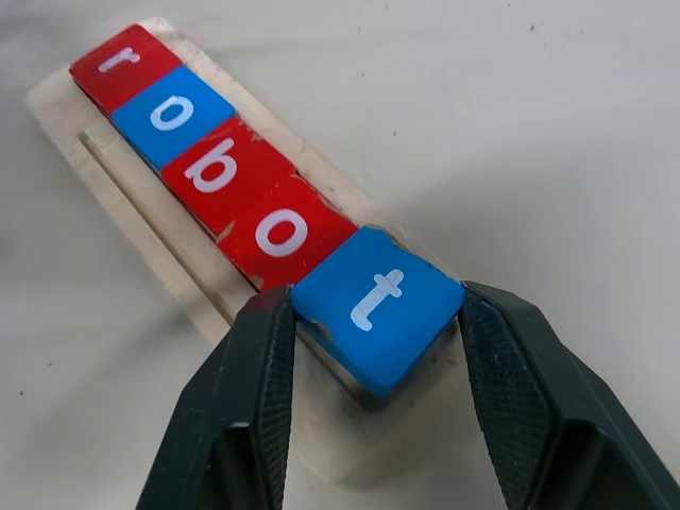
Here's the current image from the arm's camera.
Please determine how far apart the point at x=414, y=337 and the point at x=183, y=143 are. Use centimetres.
Approximately 9.5 centimetres.
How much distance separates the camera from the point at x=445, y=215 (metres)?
It's roughly 0.125 metres from the lens.
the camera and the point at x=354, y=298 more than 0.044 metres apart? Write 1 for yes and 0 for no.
1
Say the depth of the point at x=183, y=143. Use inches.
Around 5.3 inches.
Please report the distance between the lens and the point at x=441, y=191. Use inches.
Around 5.1 inches.
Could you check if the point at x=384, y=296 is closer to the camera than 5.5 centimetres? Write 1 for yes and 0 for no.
0
